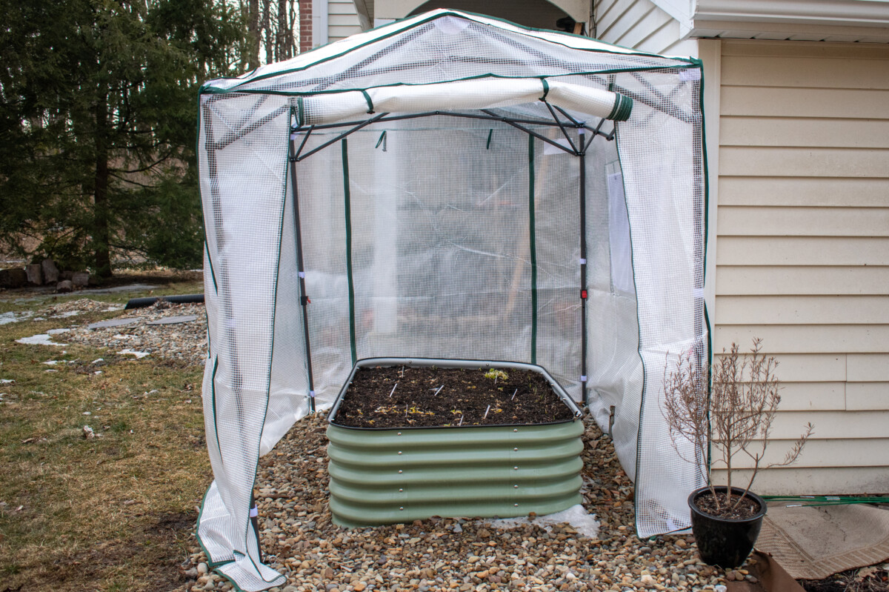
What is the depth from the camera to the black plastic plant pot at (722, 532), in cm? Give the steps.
Edges: (724, 485), (724, 567)
Physical size across the view ≈ 30.5 cm
Apparent size = 567 − 485 = 82 px
Focal length ≈ 630 px
Distance from the camera = focal length × physical size / apparent size = 630 × 30.5 / 82 = 234.3 cm
